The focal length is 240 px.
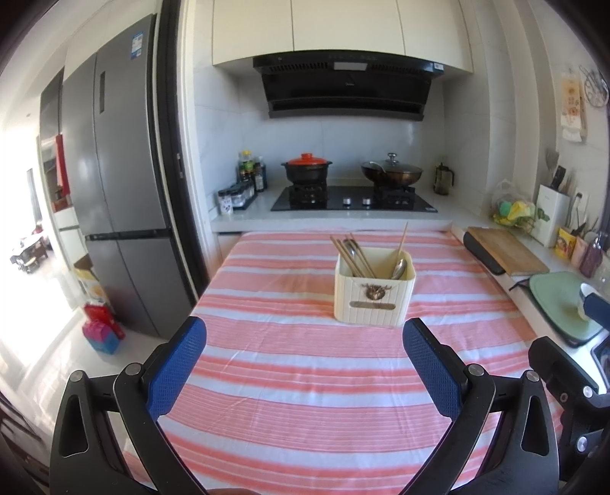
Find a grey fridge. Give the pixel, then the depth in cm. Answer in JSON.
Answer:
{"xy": [114, 190], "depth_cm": 83.4}

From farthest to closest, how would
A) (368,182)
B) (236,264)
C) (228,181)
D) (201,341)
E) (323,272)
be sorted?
(368,182) → (228,181) → (236,264) → (323,272) → (201,341)

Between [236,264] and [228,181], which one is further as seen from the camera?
[228,181]

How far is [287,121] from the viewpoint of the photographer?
4.041ft

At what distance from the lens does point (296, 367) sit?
1.302 feet

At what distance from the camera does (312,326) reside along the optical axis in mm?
486

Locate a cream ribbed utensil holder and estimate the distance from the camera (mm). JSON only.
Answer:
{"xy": [374, 293], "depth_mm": 434}

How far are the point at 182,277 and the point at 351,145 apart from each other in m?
1.171

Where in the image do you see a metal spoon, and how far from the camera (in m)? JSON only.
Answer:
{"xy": [398, 268], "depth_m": 0.502}

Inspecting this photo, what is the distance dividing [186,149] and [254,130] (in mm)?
657

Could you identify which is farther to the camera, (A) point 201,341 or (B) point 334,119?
(B) point 334,119

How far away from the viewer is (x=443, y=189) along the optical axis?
1200mm

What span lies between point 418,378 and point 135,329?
5.828 feet

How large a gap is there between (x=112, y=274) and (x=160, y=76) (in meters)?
1.158

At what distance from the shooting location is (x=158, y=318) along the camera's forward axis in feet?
3.974

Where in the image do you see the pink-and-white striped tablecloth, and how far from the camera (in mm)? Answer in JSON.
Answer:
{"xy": [305, 380], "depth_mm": 370}

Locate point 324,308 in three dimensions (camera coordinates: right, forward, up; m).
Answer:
(0.050, 0.532, -0.132)

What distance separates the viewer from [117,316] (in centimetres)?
132.0

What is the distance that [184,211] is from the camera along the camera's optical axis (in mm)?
843

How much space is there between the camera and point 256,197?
1201 mm

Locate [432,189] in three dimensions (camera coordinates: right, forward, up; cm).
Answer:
(82.2, 129.9, 39.8)
